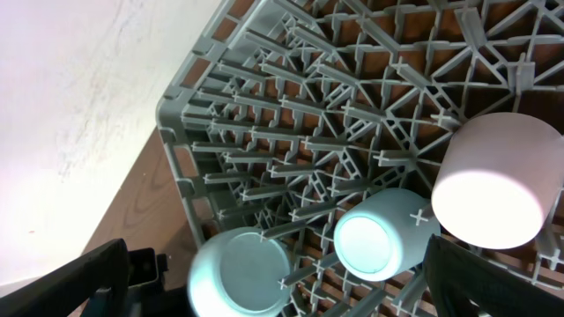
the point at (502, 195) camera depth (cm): 16.5
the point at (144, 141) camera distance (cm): 69.2
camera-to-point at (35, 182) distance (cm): 63.1
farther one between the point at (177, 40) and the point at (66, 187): point at (66, 187)
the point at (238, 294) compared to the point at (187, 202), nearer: point at (238, 294)
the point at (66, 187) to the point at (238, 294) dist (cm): 62.5
